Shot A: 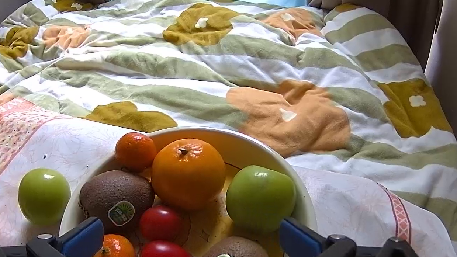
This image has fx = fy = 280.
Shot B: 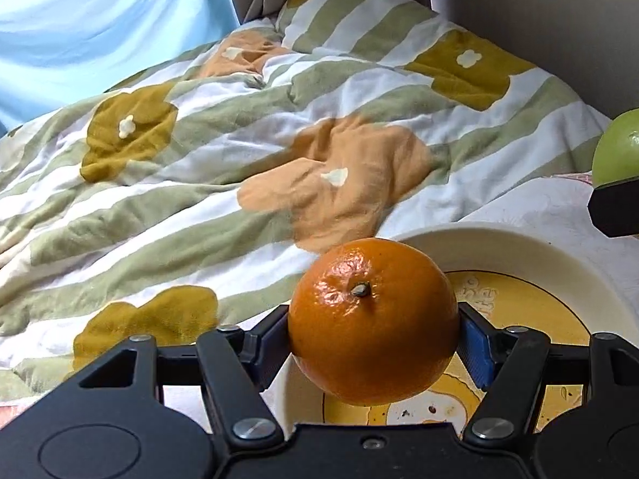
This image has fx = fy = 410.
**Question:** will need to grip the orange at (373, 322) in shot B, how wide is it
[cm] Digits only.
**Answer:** 5.5

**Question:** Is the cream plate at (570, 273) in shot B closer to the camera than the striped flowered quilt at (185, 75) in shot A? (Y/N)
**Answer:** Y

